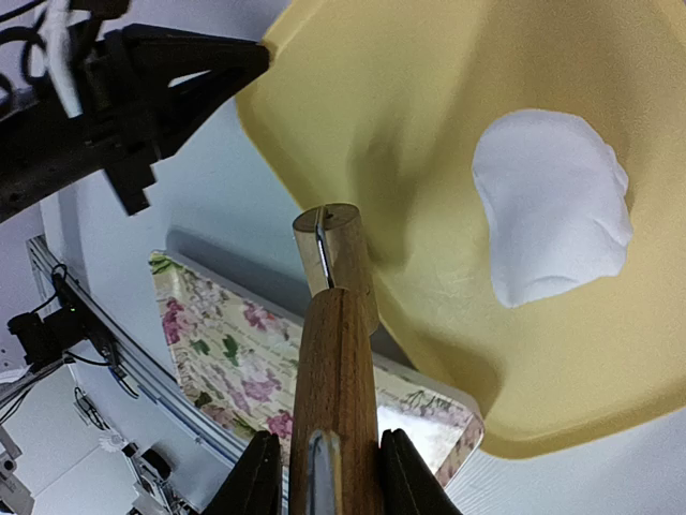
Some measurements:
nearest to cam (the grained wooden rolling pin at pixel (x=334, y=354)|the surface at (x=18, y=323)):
grained wooden rolling pin at pixel (x=334, y=354)
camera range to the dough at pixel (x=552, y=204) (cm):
12
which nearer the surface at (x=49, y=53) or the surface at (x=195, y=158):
surface at (x=49, y=53)
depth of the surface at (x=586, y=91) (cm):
13
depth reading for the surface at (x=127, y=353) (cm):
46
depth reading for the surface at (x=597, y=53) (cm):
12
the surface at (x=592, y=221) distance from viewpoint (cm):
11
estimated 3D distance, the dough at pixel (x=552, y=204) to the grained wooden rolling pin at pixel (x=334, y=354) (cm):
9
